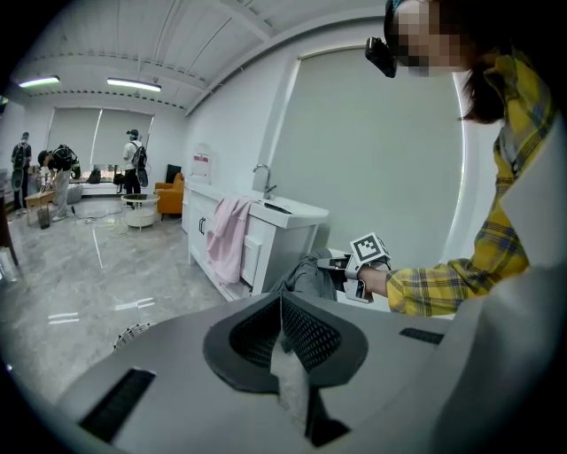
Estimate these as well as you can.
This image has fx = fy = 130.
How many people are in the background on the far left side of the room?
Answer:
Three people
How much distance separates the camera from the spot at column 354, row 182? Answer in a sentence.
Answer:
The distance from the camera to the spot at column 354, row 182 comes out to 838 mm.
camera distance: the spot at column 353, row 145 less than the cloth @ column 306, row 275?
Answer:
no
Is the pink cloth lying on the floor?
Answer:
No, it hangs on the cabinet
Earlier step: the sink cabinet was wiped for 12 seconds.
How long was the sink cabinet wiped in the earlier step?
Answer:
12 seconds
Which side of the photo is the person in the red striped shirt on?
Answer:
The person on the right side is wearing a yellow plaid shirt, not a red striped one.
